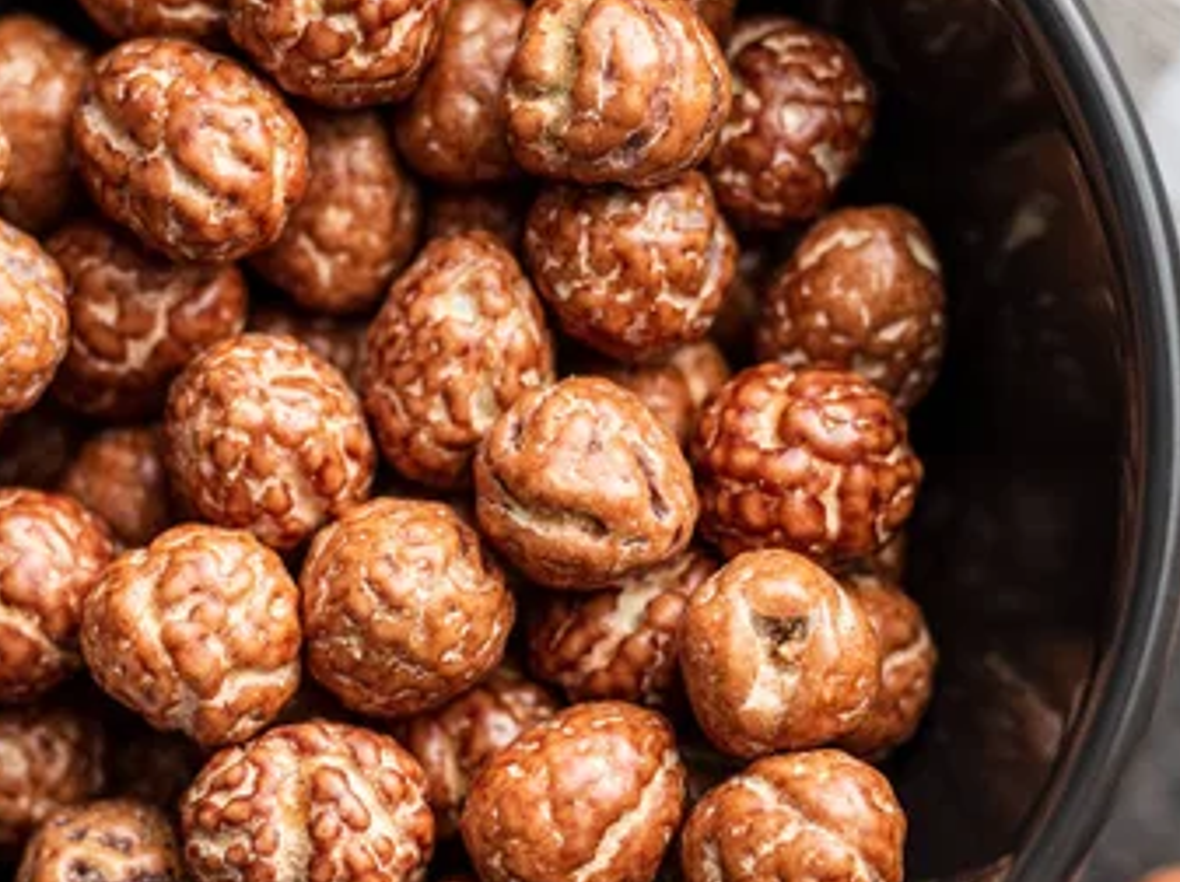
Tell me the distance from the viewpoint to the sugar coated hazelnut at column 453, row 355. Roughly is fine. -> 11 in.
